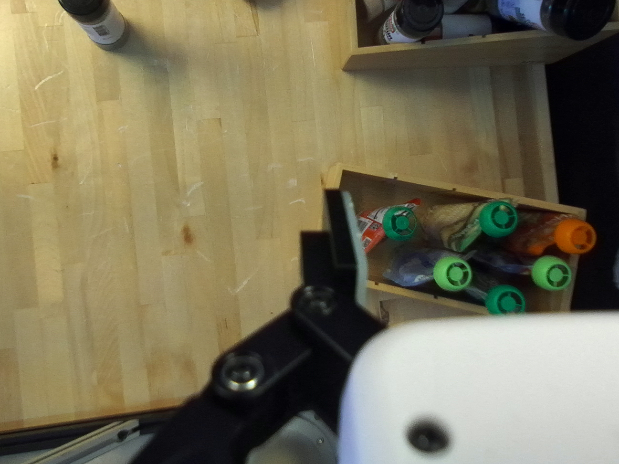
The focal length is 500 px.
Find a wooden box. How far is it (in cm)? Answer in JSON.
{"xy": [381, 189], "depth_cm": 60.5}
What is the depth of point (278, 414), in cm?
10.8
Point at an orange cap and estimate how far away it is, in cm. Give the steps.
Pixel: (575, 234)
Edges: (575, 218), (575, 253)
Size in pixels = 253 − 218 = 35 px
Real size ≈ 3.1 cm
Distance from the camera = focal length × real size ÷ size in pixels = 500 × 3.1 ÷ 35 = 44.3 cm
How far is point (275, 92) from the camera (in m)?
0.60
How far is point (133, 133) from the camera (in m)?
0.59
